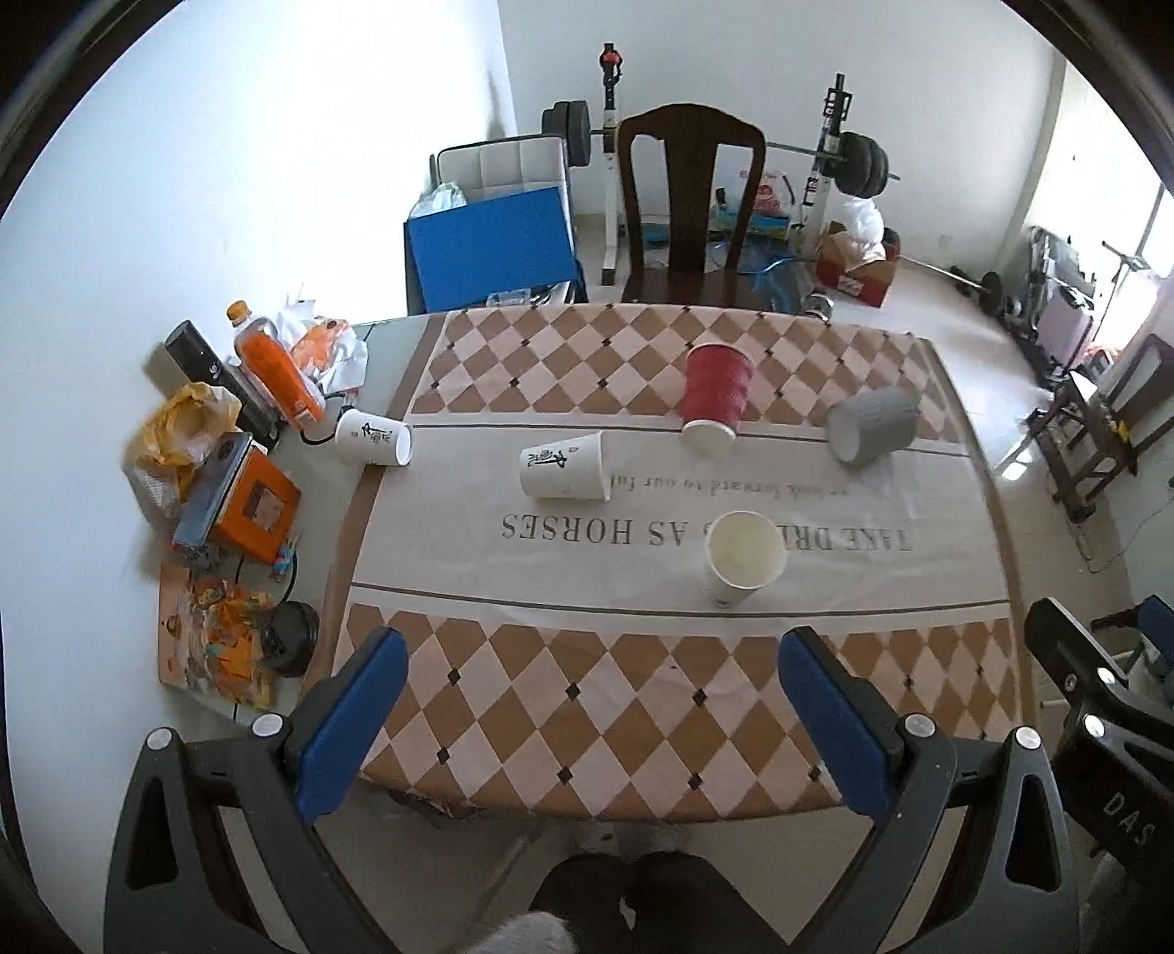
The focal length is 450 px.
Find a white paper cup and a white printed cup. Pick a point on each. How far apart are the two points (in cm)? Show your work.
White paper cup: pixel (564, 468), depth ~ 46.5 cm
White printed cup: pixel (365, 439), depth ~ 51.0 cm
Gap in the image plane ~ 25.7 cm
Depth gap = 51.0 - 46.5 = 4.5 cm
Distance = sqrt(gap in the image plane**2 + depth gap**2) = sqrt(25.7**2 + 4.5**2) = 26.1 cm
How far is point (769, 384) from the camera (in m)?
0.586
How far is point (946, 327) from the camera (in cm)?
173.4
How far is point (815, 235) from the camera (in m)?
1.808
